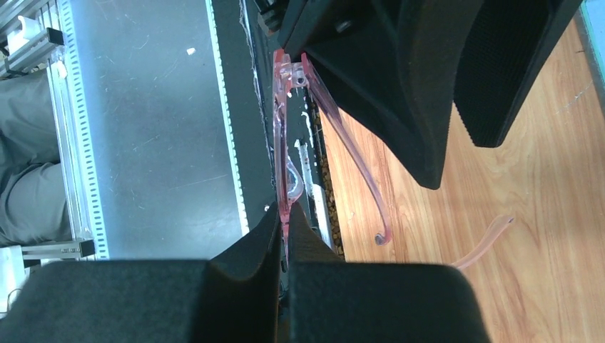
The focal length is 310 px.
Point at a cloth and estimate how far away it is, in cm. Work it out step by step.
Location: (34, 218)
Opposite edges: (15, 78), (35, 243)
Apparent size = √((35 − 15)² + (243 − 78)²) = 166 px
Physical size ≈ 38.2 cm
Distance = focal length × physical size ÷ apparent size = 310 × 38.2 ÷ 166 = 71.3 cm
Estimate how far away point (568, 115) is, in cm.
25.9
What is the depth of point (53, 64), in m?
0.638
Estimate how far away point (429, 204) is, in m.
0.315
